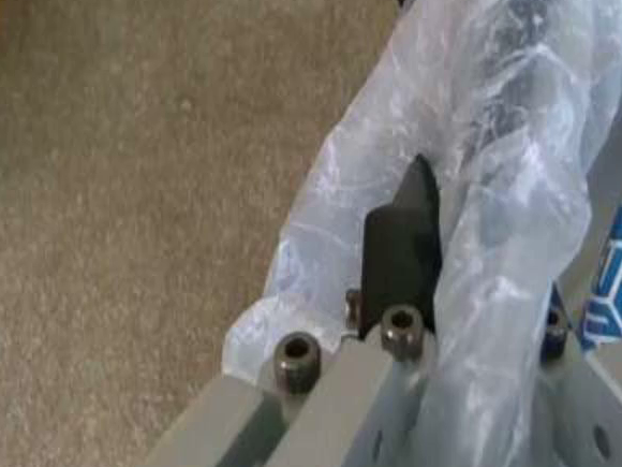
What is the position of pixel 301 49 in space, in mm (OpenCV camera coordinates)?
(-6, -110, 420)

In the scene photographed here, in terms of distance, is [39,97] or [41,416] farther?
[39,97]

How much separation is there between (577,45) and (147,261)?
334mm

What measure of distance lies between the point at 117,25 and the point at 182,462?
1.311 feet

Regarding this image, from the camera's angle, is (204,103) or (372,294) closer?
(372,294)

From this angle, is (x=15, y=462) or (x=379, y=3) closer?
(x=15, y=462)

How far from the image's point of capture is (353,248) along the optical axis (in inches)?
5.62

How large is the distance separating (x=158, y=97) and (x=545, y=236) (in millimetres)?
361

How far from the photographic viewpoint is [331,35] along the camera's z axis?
0.423 m

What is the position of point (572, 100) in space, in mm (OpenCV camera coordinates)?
(54, -21, 102)

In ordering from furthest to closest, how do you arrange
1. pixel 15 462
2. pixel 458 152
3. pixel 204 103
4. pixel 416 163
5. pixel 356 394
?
pixel 204 103
pixel 15 462
pixel 416 163
pixel 458 152
pixel 356 394

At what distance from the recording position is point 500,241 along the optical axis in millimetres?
98

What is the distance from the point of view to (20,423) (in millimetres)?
367

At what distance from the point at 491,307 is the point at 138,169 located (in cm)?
34.7

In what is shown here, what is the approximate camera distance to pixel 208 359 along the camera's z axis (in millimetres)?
373

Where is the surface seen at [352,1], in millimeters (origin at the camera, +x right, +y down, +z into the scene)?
(35, -144, 429)

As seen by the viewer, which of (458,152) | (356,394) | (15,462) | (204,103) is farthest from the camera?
(204,103)

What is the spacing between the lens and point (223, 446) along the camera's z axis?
0.079 meters

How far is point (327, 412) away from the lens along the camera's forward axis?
80 mm

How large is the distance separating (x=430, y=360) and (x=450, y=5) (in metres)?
0.069

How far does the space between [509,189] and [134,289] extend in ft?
1.076

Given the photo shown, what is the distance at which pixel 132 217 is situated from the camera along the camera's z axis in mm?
394

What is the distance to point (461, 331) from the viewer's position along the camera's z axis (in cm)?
9.6
